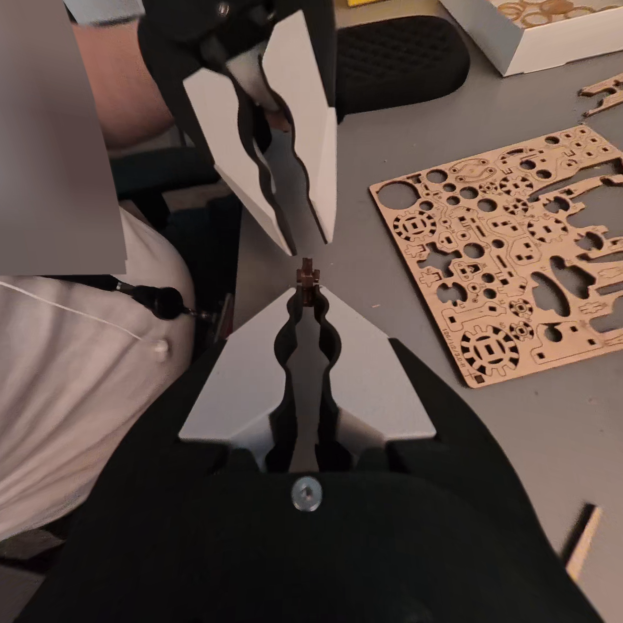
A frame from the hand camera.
Question: How far away does the white box @ (539, 33) sit from the point where this was shot? Report lengths in centimetres. Round it. Format: JSON
Answer: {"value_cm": 22}

Question: what depth is the wooden offcut @ (614, 99) at
Report lengths in centimetres. Round it. Format: JSON
Answer: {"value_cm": 22}

Question: Which object, the light wooden parts sheet @ (505, 262) or the surface at (497, 117), has more distance to the camera? Format: JSON
Answer: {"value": "surface at (497, 117)"}

Question: Please tell me the depth of the surface at (622, 392) as seen from the camera. Report lengths in centimetres. Round it. Format: JSON
Answer: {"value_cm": 14}

Question: Guess how far the surface at (521, 91) is from the lens. Report lengths in centimetres. Round it. Format: JSON
Answer: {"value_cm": 24}

Question: What's farther from the viewpoint: the surface at (56, 338) or the surface at (403, 607)? Format: JSON
Answer: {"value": "surface at (56, 338)"}

Question: The wooden offcut @ (614, 99) and the light wooden parts sheet @ (505, 262): distance? Report lengths in centimetres. Round it. Format: JSON
Answer: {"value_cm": 19}

